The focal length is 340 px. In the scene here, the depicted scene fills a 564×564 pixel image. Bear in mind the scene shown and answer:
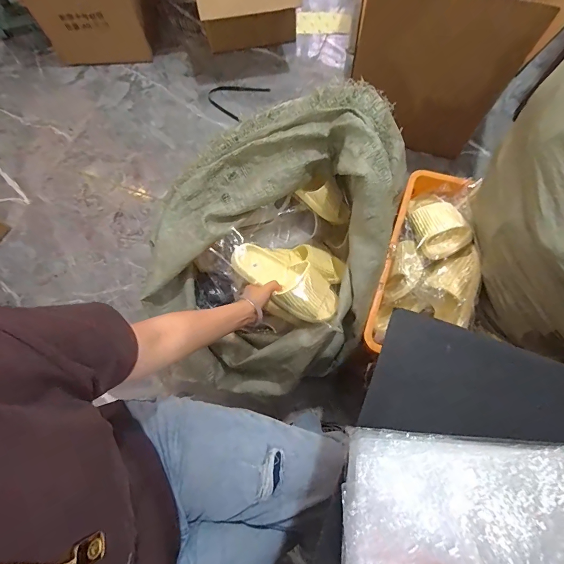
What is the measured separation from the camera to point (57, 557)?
21.5cm

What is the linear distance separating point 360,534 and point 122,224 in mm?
1282

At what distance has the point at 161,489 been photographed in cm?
45.8

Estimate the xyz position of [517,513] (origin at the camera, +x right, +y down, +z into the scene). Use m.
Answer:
(0.201, 0.197, 0.284)

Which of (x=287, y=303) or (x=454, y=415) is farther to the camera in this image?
(x=287, y=303)

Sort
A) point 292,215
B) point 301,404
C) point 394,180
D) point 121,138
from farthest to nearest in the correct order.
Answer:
point 121,138 → point 301,404 → point 292,215 → point 394,180

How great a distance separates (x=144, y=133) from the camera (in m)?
1.440

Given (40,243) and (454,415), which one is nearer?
(454,415)

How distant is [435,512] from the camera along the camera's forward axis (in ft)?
0.941

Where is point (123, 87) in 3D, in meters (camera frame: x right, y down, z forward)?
(-0.722, -0.886, 1.539)

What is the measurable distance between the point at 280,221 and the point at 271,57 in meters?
1.098

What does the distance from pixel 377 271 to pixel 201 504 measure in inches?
20.22

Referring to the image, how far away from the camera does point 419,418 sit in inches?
12.59

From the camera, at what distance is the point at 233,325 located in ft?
1.943

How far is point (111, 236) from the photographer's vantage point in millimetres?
1279

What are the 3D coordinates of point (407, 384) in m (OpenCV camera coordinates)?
(0.123, 0.101, 0.329)

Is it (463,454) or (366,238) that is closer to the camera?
(463,454)

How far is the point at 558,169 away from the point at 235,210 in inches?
22.35

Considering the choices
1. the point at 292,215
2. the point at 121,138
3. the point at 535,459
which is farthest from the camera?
the point at 121,138

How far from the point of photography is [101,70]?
61.59 inches

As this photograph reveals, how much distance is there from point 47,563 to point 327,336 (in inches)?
22.16

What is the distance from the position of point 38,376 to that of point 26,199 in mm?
1450

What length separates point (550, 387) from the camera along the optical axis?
0.315 metres
